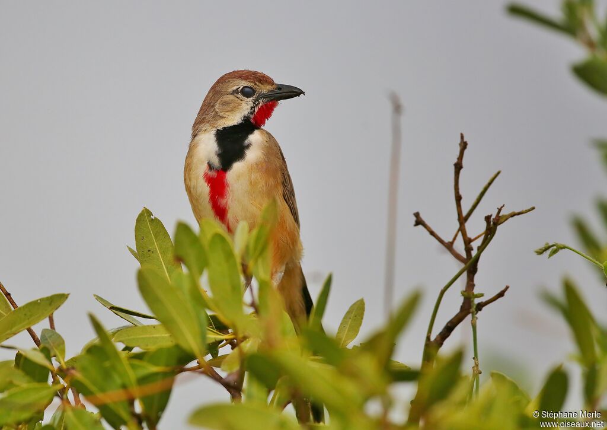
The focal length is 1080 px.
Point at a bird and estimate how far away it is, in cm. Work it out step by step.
Location: (247, 174)
Edges: (220, 79), (296, 327)
Size in pixels = sqrt((296 - 220)^2 + (327 - 79)^2) = 259 px
Real size: about 12.8 cm
Depth = focal length * real size / size in pixels = 1080 * 12.8 / 259 = 53.4 cm
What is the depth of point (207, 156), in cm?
51.9
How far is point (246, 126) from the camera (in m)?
0.54
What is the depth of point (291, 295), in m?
0.55
